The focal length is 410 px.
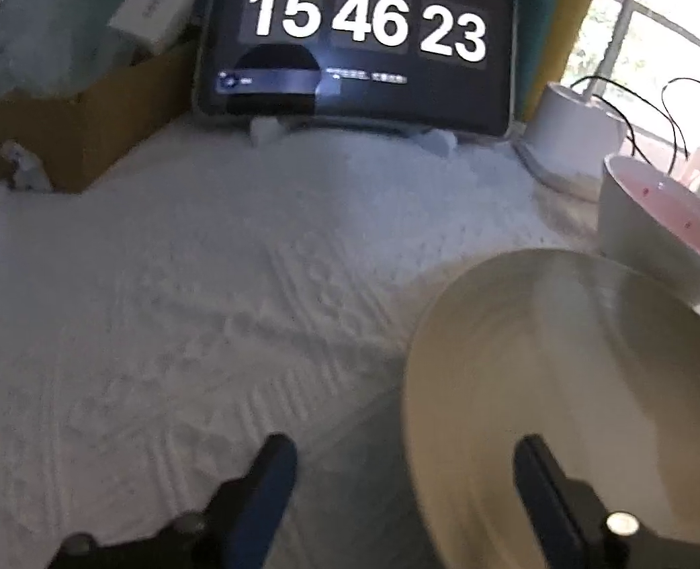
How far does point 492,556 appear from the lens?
0.297 feet

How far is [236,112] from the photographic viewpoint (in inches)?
10.68

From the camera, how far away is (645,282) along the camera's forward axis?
0.172m

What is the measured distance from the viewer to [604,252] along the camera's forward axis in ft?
0.711

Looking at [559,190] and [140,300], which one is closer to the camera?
[140,300]

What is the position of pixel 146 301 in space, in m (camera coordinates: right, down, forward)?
(-0.087, 0.005, 0.161)

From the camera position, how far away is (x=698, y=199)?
8.56 inches

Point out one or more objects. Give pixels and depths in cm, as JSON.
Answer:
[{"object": "white cloth", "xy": [203, 321], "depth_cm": 15.7}]

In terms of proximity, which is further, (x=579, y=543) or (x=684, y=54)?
(x=684, y=54)

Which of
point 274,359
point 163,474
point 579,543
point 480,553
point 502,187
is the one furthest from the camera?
point 502,187

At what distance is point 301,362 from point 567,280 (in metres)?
0.127

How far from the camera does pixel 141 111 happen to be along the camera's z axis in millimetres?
246

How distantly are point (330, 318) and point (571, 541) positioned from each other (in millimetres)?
123

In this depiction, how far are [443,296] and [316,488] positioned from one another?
0.078 meters

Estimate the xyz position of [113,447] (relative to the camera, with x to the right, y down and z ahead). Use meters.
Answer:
(-0.081, 0.051, 0.114)

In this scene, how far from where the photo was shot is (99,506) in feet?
0.323

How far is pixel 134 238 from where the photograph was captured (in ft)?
0.624

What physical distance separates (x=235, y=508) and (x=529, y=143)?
13.99 inches
